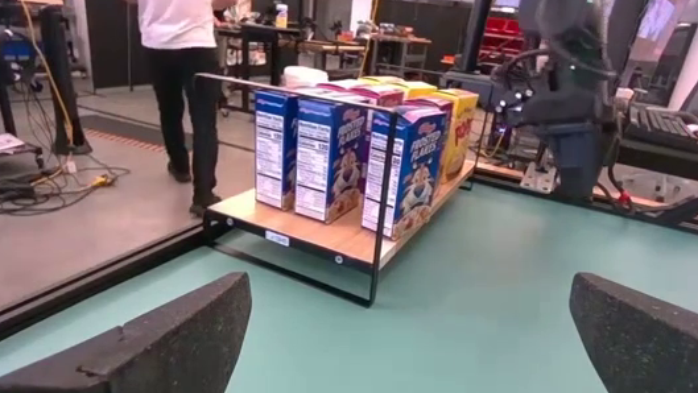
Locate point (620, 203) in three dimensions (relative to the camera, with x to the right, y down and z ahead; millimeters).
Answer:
(438, 11, 660)

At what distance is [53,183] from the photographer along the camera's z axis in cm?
266.3

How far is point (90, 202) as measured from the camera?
2.473 meters

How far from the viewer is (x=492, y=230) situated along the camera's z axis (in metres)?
0.560

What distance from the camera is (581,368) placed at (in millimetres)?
323

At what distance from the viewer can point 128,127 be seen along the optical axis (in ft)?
12.592

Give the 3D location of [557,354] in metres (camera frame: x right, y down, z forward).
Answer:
(0.173, 0.131, 0.337)

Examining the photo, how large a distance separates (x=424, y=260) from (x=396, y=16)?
15.220ft

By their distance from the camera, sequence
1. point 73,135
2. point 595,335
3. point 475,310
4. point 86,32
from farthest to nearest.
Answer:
point 86,32, point 73,135, point 475,310, point 595,335

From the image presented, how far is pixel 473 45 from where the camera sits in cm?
116.6

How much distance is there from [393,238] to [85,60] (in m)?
4.649

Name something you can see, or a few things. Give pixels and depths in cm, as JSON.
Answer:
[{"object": "shelf", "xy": [333, 236], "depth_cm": 40.3}]

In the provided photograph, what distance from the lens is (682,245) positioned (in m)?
0.562

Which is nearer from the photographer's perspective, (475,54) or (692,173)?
(692,173)

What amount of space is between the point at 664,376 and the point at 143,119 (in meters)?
4.495

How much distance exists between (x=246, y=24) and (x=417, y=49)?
1.984 m

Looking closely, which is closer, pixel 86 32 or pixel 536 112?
pixel 536 112

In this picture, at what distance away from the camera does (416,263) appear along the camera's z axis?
0.461 m
